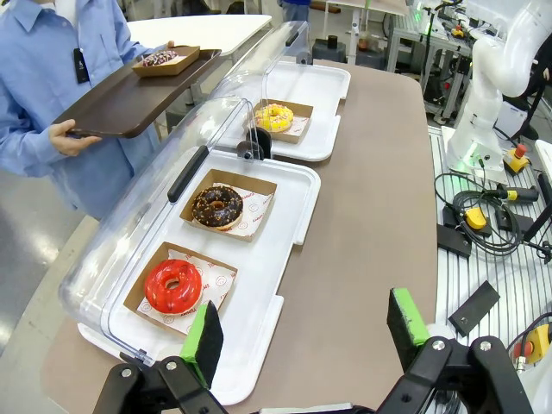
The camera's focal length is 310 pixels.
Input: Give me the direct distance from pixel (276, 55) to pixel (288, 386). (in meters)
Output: 0.613 m
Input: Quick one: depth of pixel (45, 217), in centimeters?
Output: 160.3 cm
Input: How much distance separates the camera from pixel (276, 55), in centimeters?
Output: 60.6 cm
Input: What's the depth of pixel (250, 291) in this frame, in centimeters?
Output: 47.2 cm
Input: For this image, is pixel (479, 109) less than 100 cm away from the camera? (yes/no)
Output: yes
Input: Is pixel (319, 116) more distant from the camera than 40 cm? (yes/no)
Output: yes
